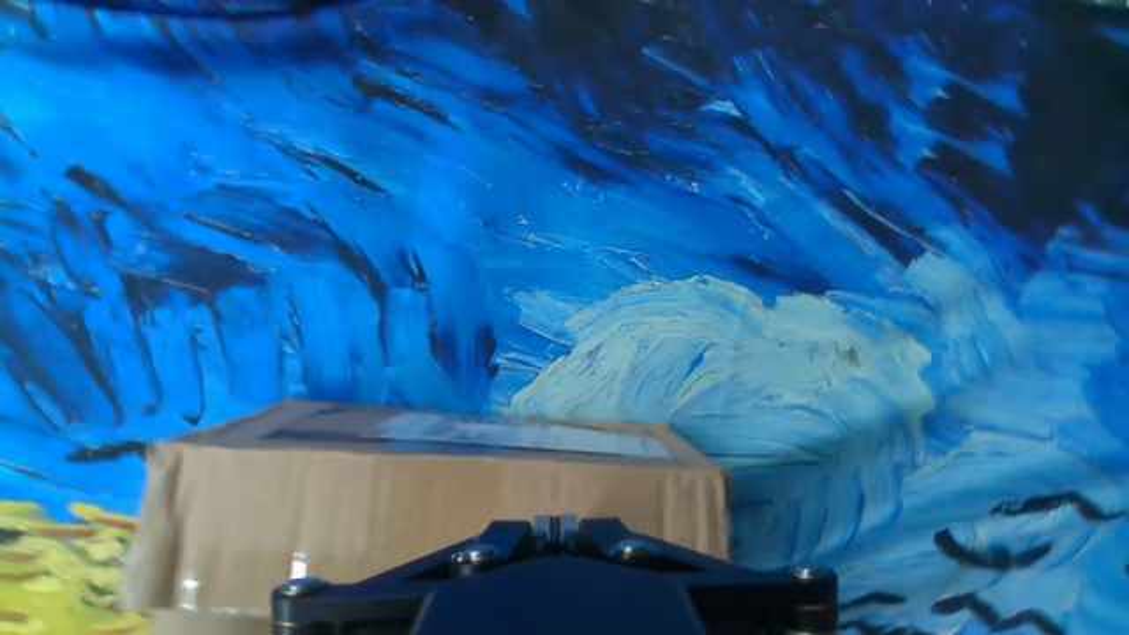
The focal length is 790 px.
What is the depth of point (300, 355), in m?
0.429
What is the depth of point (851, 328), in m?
0.433
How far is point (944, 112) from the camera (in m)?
0.437
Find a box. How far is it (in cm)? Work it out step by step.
Location: (323, 491)
Opposite edges: (139, 526), (699, 453)
Span in the image = √((699 - 139)² + (526 - 453)²) = 565 px
Physical span ≈ 20.8 cm
Depth = focal length · physical span / span in the image = 790 · 20.8 / 565 = 29.1 cm
